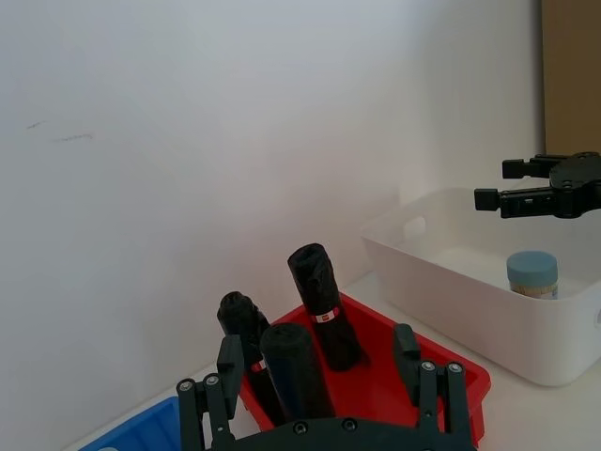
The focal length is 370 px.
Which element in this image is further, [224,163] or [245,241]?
[245,241]

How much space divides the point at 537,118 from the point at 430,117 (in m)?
0.343

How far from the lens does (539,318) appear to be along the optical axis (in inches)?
12.55

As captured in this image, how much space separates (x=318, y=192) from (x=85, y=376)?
400 millimetres

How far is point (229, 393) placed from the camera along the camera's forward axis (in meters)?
0.157

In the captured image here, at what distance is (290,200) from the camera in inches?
22.01

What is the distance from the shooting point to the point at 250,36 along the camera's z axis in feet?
1.601

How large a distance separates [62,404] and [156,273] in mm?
191

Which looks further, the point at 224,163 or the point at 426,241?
the point at 426,241

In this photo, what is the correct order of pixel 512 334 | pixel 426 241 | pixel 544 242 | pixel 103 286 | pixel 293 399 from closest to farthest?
pixel 293 399, pixel 512 334, pixel 103 286, pixel 544 242, pixel 426 241

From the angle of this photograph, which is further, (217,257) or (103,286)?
(217,257)

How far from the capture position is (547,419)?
33.4cm

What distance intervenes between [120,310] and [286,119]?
1.112 feet

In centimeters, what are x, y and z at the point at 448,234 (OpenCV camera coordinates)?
(24.4, 2.4, 61.8)

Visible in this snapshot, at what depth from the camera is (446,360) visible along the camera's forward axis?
341mm

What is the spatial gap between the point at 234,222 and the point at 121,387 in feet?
0.861

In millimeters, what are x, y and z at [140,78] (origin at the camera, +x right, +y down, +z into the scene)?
(-192, -168, 435)

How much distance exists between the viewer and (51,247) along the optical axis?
418mm

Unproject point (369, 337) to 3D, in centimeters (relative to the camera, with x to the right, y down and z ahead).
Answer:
(8.1, 14.1, 44.5)

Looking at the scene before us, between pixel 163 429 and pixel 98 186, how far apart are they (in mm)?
280

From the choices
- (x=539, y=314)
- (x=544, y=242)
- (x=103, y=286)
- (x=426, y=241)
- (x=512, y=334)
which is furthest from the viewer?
(x=426, y=241)

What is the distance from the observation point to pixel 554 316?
311 millimetres

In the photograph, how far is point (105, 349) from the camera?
465mm
